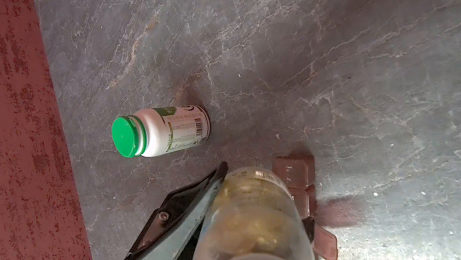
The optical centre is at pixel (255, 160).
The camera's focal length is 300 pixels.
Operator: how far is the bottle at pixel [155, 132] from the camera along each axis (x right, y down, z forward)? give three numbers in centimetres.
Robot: (-10.4, -2.6, 31.3)
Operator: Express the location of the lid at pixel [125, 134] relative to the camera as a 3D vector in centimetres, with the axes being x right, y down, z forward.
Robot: (-13.1, -2.3, 30.3)
